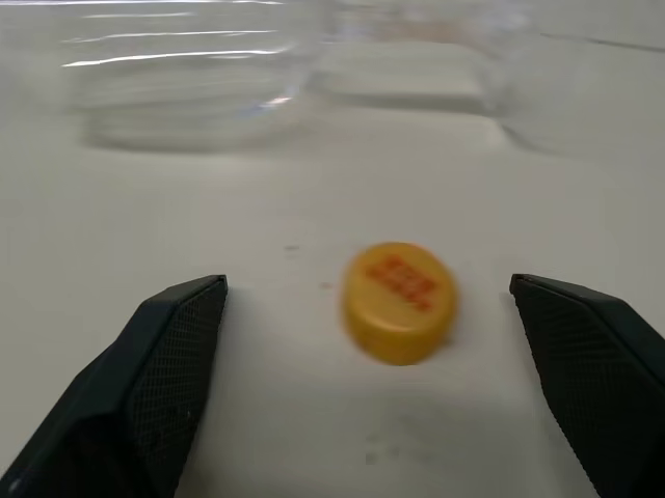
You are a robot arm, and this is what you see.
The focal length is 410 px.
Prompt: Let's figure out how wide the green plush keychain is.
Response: This photo doesn't show any green plush keychain.

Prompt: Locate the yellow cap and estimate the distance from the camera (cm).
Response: x=400, y=300, 9.1 cm

